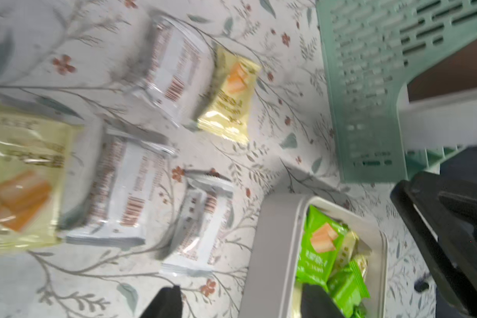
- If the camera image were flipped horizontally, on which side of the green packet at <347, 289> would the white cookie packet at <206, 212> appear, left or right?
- Right
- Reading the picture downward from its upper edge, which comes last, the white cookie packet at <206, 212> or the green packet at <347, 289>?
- The green packet
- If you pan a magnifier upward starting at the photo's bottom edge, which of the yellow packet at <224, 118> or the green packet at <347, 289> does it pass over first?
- The green packet
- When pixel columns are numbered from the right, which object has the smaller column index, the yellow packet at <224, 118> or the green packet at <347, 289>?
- The green packet
